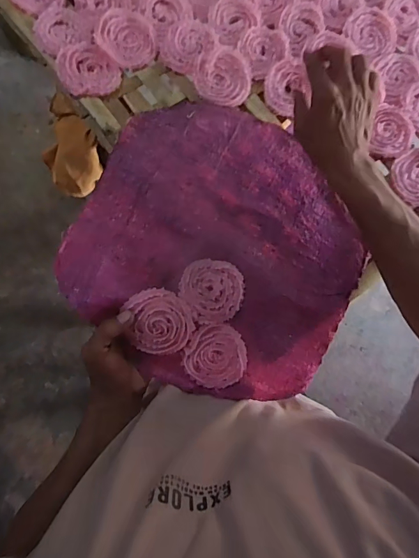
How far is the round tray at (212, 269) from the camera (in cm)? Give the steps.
Edges: (91, 194), (343, 318)
Physical span ≈ 33.4 cm
Apparent span = √((343 - 91)² + (318 - 194)²) = 281 px
Focal length ≈ 400 px
Depth = focal length · physical span / apparent span = 400 · 33.4 / 281 = 47.5 cm
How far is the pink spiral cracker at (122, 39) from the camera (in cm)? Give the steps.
Edges: (94, 37), (155, 37)
Physical span ≈ 8.2 cm
Apparent span = 155 - 94 = 61 px
Depth = focal length · physical span / apparent span = 400 · 8.2 / 61 = 53.8 cm
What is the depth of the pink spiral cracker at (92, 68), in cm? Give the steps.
Edges: (55, 69), (121, 70)
Physical span ≈ 8.5 cm
Apparent span = √((121 - 55)² + (70 - 69)²) = 66 px
Depth = focal length · physical span / apparent span = 400 · 8.5 / 66 = 51.5 cm
